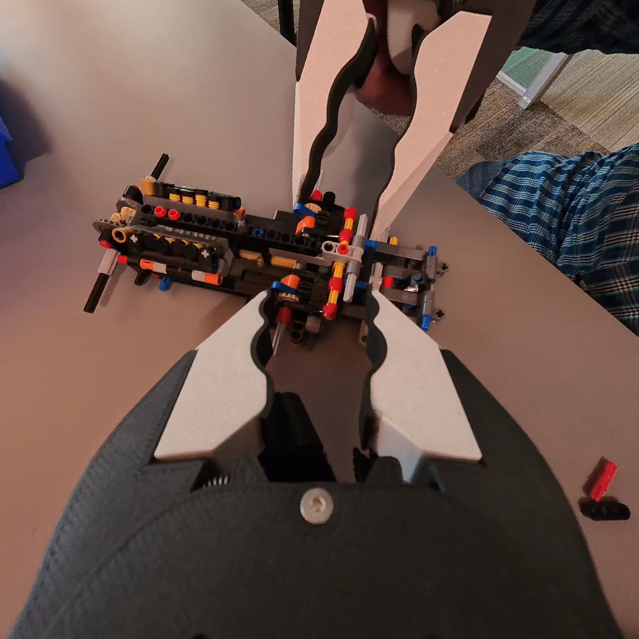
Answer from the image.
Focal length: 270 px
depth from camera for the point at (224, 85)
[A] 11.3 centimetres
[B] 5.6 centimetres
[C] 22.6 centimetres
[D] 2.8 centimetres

[C]

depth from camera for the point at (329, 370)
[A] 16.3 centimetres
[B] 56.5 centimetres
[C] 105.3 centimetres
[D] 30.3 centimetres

[A]

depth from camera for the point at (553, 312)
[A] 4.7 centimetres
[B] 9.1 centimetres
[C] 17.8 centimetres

[C]

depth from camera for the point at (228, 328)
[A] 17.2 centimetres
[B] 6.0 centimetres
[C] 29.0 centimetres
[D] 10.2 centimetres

[D]

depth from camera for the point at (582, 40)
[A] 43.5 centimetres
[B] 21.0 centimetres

[B]

